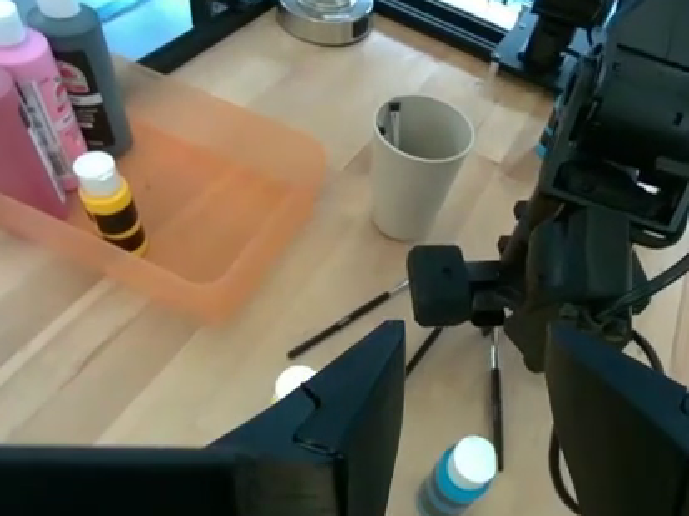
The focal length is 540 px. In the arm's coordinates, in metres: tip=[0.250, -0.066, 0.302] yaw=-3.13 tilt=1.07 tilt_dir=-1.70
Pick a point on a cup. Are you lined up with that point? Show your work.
Cup: at (416, 192)
Where the gripper would land, going straight down: below the picture
Error right in the picture ~ 0.038 m
Error up in the picture ~ 0.280 m
Picture right, in the arm's axes = (cos(yaw), sin(yaw)) = (cos(-3.13), sin(-3.13)) = (-1.000, -0.012)
Picture up, in the arm's axes = (-sin(yaw), cos(yaw)) = (0.012, -1.000)
Move = error right * picture right + error up * picture up = 0.038 * (-1.000, -0.012) + 0.280 * (0.012, -1.000) = (-0.035, -0.280) m
Target = tip + move = (0.250, -0.066) + (-0.035, -0.280) = (0.215, -0.346) m
Length of the move = sqrt((-0.035)**2 + (-0.280)**2) = 0.282 m
Lined up (within 0.02 m)? 0.282 >= 0.02, so no
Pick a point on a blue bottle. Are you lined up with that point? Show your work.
Blue bottle: at (455, 486)
Where the gripper would land, going straight down: below the picture
Error right in the picture ~ 0.065 m
Error up in the picture ~ 0.041 m
Picture right, in the arm's axes = (cos(yaw), sin(yaw)) = (cos(-3.13), sin(-3.13)) = (-1.000, -0.012)
Picture up, in the arm's axes = (-sin(yaw), cos(yaw)) = (0.012, -1.000)
Move = error right * picture right + error up * picture up = 0.065 * (-1.000, -0.012) + 0.041 * (0.012, -1.000) = (-0.065, -0.042) m
Target = tip + move = (0.250, -0.066) + (-0.065, -0.042) = (0.185, -0.108) m
Length of the move = sqrt((-0.065)**2 + (-0.042)**2) = 0.077 m
Lined up (within 0.02 m)? 0.077 >= 0.02, so no
